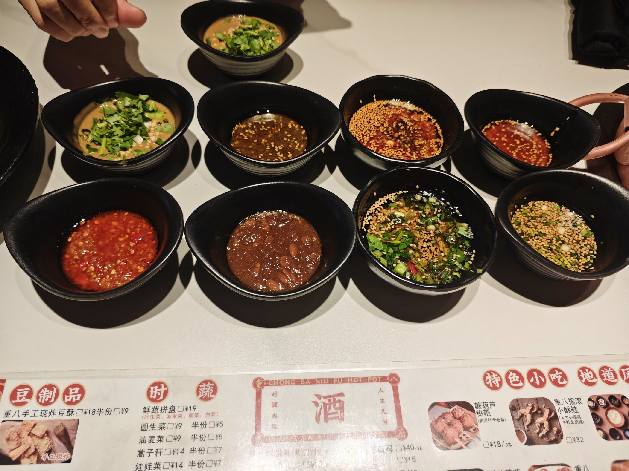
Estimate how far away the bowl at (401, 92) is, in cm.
42.2
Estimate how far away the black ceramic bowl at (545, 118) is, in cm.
43.0
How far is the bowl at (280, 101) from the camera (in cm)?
41.0
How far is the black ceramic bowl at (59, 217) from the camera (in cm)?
33.8
